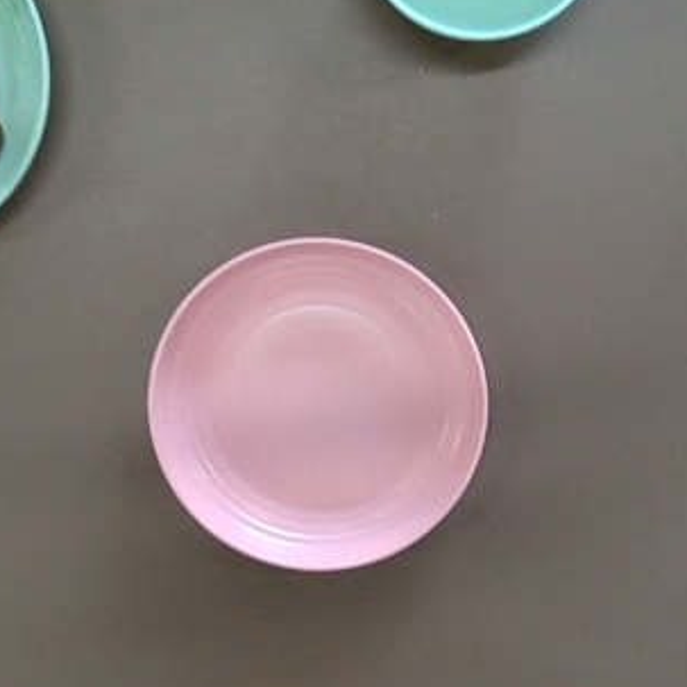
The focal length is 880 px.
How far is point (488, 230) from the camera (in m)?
0.516
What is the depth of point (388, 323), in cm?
52.0
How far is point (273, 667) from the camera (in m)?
0.565
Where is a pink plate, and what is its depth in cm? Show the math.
Pixel: (318, 402)
Edge pixels: (148, 404), (488, 404)
Apparent span = 488 - 148 = 340 px
True span ≈ 19.8 cm
Depth = focal length * true span / apparent span = 880 * 19.8 / 340 = 51.2 cm
